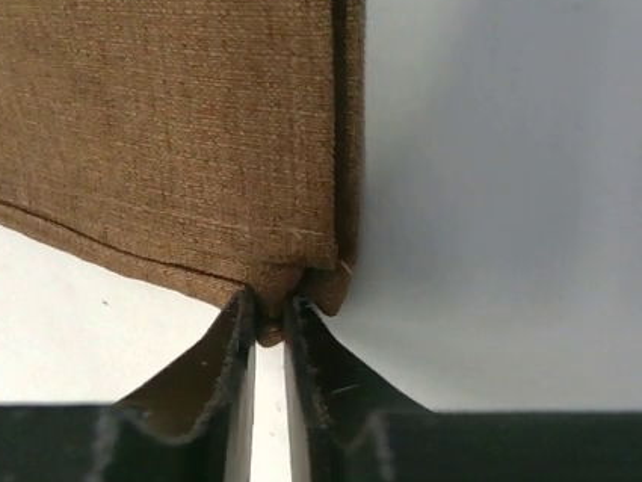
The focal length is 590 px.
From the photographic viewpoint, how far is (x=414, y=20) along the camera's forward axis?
0.377ft

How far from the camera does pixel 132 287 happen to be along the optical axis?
210 mm

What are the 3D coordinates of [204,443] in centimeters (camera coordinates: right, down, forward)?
(-1.1, 2.0, 5.8)

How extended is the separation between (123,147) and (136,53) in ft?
0.100

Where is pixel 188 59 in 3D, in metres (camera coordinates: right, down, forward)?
(-0.032, -0.044, 0.142)

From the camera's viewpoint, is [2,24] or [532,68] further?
[2,24]

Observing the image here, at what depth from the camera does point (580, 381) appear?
0.134 metres

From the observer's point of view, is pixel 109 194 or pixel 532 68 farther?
pixel 109 194

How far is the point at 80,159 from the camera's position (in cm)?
18.3

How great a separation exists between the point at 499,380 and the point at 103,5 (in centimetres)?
13.5

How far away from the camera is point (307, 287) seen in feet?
0.502

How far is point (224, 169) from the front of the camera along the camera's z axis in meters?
0.152

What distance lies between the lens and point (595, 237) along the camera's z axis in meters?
0.118

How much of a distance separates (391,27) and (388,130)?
0.069 feet

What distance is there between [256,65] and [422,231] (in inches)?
2.08

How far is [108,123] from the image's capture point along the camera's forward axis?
16.7 cm

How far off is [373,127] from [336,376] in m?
0.058

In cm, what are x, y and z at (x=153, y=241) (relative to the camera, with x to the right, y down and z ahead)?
(-5.2, -0.1, 18.1)

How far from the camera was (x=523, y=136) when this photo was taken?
116 mm

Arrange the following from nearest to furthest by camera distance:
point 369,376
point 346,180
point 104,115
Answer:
point 369,376, point 346,180, point 104,115

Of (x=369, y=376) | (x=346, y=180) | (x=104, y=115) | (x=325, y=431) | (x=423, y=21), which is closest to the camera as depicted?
(x=325, y=431)

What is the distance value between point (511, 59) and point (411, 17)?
0.020 metres

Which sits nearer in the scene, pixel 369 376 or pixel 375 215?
pixel 369 376
